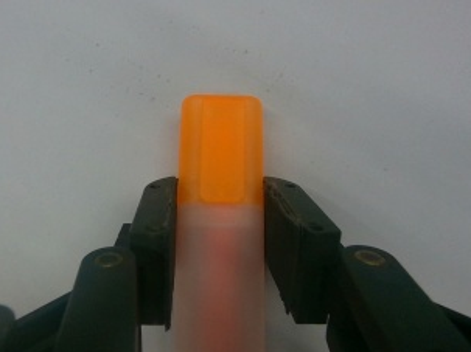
The orange cap has a width of 0.9 in.
In camera coordinates, the orange cap has a depth of 3.6 in.
